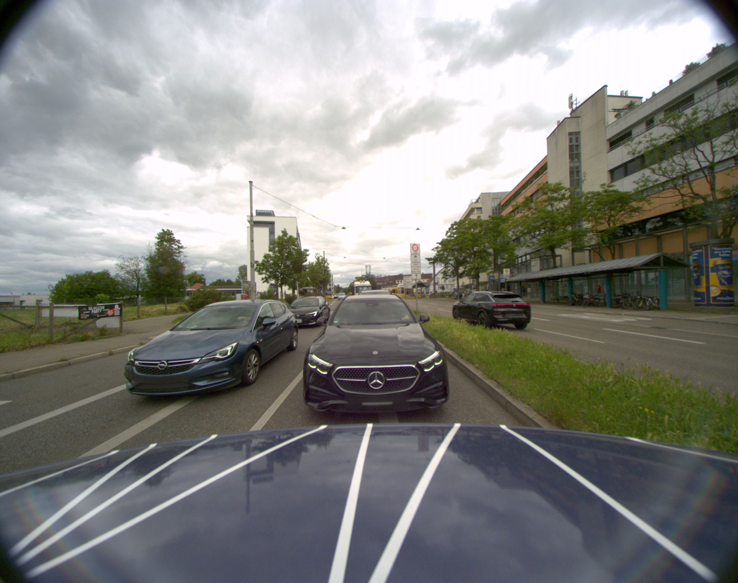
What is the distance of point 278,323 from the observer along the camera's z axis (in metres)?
6.16

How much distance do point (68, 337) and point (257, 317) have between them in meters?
8.26

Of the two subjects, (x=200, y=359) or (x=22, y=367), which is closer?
(x=200, y=359)

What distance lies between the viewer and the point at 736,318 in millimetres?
13188

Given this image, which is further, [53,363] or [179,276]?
[179,276]

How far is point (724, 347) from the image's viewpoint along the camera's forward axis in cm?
789

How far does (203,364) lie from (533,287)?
43.6 metres

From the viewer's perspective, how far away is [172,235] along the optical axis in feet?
172

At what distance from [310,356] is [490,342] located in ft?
14.7

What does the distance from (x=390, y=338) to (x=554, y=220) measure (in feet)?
98.8

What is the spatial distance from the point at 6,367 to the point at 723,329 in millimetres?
24350

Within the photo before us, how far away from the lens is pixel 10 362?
6.68 meters

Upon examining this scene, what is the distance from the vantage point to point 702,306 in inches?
596

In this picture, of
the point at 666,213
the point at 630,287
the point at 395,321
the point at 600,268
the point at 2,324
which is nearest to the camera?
the point at 395,321

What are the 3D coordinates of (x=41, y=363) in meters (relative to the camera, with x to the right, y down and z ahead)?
(-8.26, 1.74, 6.51)

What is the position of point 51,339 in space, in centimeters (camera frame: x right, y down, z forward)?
(-1182, 166, 959)

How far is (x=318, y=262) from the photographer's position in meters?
54.0

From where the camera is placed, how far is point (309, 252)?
3019 centimetres

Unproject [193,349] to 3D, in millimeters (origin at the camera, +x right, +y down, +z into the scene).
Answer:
(-2770, 855, 4060)

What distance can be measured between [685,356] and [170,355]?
11403 millimetres

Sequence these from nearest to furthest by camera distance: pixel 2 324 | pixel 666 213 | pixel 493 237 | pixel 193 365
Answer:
1. pixel 193 365
2. pixel 2 324
3. pixel 666 213
4. pixel 493 237

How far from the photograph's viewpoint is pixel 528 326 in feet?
29.9

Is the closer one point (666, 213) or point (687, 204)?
point (687, 204)
